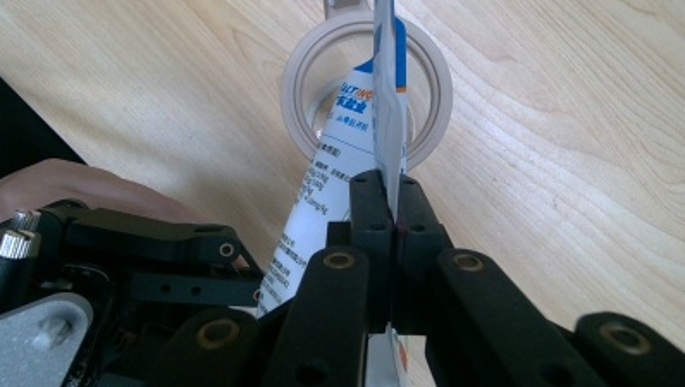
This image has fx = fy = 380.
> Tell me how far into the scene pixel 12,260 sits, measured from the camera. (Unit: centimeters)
10.2 centimeters
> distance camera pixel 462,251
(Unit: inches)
3.0 inches
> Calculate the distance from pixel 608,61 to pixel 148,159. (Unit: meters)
0.334 meters
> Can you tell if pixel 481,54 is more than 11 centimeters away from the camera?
Yes
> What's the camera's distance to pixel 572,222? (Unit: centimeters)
26.2 centimeters
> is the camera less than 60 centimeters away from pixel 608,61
Yes
